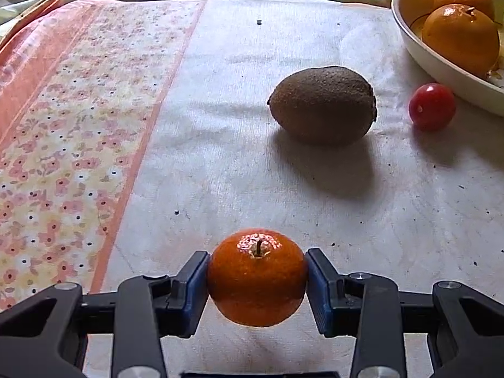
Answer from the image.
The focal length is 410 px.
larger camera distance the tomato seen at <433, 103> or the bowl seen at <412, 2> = The bowl
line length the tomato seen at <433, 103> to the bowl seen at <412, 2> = 15.1 centimetres
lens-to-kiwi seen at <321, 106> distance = 22.4 centimetres
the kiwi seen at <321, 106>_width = 6.1 centimetres
